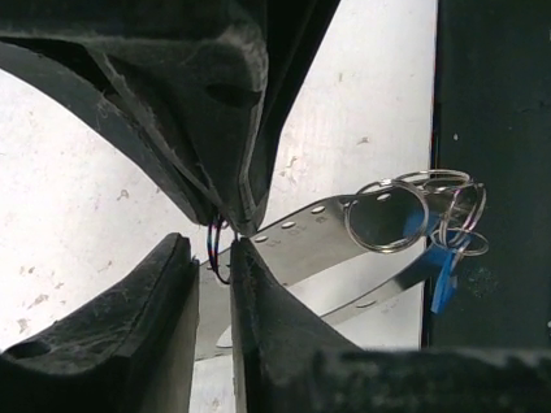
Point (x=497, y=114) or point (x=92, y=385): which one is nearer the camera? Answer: point (x=92, y=385)
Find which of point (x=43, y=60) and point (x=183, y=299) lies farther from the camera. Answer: point (x=183, y=299)
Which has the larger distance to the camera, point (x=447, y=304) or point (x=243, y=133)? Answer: point (x=447, y=304)
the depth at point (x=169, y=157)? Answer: 11.4 centimeters
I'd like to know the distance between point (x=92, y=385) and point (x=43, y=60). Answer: 5.2 centimeters
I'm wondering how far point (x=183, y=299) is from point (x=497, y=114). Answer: 26.8 centimeters
